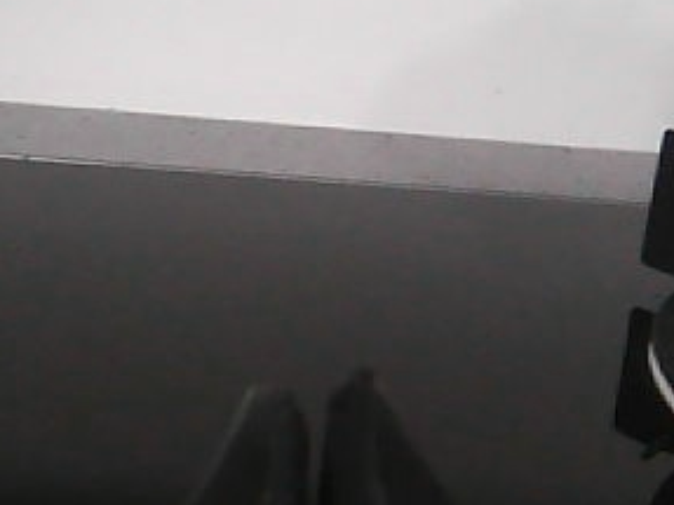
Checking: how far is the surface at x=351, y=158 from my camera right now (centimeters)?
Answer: 53.5cm
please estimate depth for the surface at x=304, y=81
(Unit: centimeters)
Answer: 57.1cm
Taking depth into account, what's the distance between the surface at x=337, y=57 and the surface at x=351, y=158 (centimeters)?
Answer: 6.2cm
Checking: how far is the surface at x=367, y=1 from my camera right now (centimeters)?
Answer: 55.6cm
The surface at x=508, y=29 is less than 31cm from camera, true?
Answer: No
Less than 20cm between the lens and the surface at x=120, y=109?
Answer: No
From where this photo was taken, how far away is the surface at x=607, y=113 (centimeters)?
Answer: 58.1cm
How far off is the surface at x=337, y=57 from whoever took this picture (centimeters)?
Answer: 56.7cm
